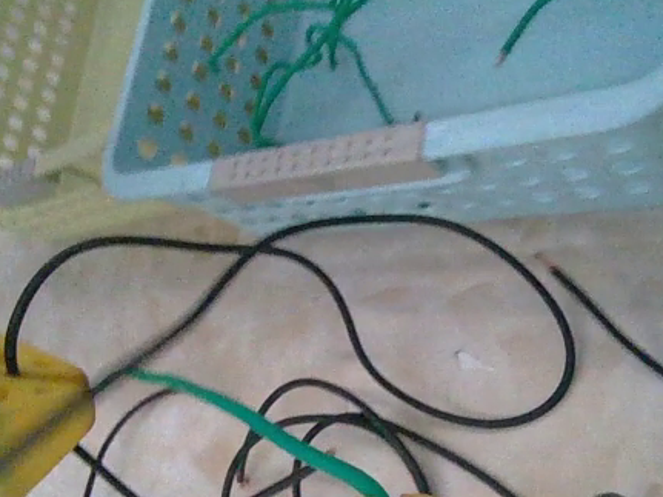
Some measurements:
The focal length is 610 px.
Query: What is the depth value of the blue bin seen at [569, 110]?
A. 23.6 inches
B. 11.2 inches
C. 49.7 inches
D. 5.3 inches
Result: D.
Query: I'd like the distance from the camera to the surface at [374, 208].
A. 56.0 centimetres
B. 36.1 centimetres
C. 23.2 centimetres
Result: C.
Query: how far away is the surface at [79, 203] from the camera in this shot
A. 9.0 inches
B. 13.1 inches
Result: B.
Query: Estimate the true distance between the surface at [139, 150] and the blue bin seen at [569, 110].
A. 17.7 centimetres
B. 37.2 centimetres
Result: A.
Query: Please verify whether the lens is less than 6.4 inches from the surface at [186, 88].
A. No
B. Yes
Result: A.
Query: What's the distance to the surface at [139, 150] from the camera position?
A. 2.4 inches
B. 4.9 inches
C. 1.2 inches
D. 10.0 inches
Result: D.
